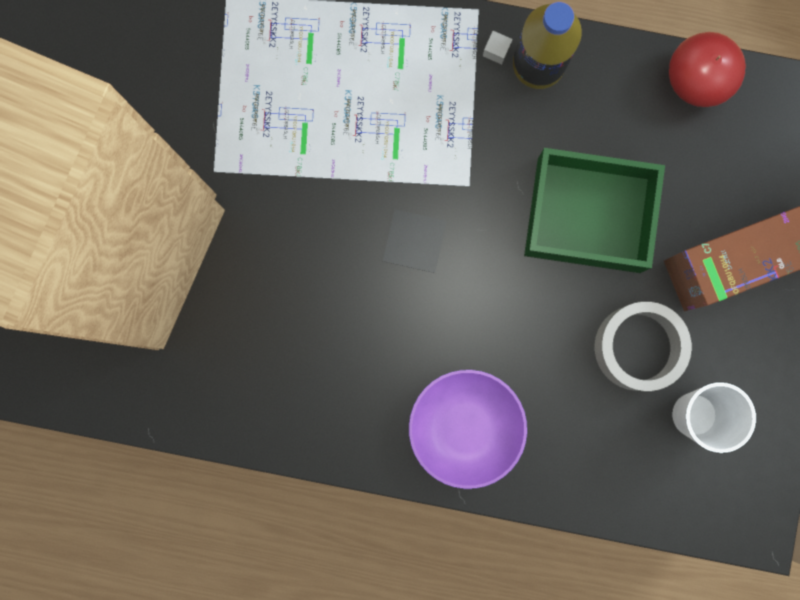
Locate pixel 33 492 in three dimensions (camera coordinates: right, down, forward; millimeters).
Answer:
(-688, 361, 2030)

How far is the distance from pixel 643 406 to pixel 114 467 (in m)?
1.16

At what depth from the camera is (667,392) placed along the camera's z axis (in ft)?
4.06

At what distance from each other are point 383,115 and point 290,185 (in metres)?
0.14

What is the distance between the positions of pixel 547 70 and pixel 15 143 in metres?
0.62

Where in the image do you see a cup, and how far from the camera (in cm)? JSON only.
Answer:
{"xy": [716, 417], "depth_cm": 122.6}

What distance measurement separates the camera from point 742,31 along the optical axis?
2098mm

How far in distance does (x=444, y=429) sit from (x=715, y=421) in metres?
0.31

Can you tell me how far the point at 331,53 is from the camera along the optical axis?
4.159 ft

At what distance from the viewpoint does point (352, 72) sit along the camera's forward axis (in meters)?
1.27

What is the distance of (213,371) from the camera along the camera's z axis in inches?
48.77

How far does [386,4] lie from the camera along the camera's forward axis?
1272 mm

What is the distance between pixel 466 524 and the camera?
2025mm

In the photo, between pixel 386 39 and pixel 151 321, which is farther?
pixel 386 39

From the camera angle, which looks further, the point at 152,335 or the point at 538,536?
the point at 538,536

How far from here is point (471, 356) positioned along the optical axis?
4.068ft

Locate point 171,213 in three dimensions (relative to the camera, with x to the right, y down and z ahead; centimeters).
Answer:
(-21.9, -8.3, 103.8)
